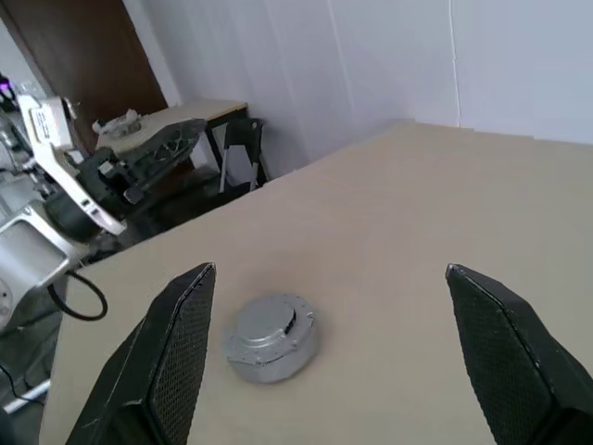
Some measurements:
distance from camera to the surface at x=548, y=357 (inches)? 2.7
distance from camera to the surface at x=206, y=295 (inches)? 3.7
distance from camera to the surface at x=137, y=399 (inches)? 2.4
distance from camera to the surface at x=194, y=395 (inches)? 3.1
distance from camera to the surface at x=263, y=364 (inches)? 11.5
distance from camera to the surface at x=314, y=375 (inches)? 11.2
